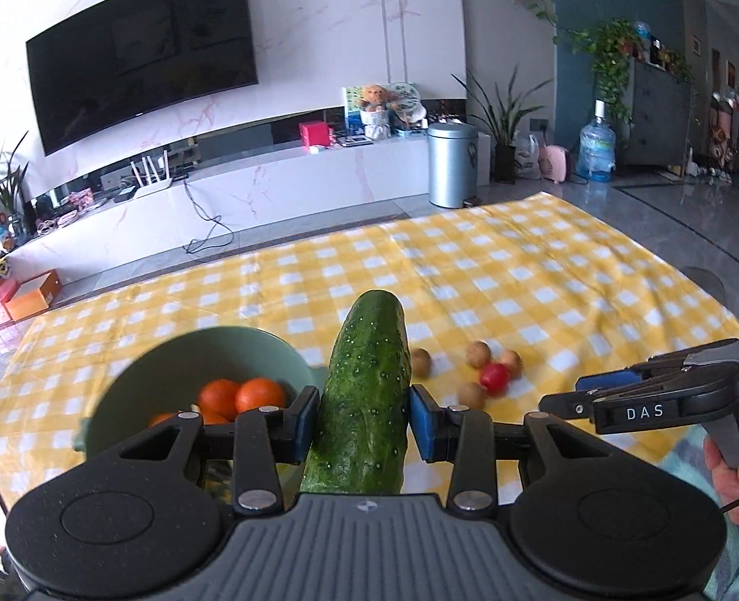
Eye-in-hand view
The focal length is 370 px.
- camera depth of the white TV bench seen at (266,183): 65 inches
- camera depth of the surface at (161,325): 18 inches
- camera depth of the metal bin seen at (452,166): 64 inches
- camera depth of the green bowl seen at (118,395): 10 inches
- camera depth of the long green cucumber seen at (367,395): 5 inches
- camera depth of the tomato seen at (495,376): 13 inches
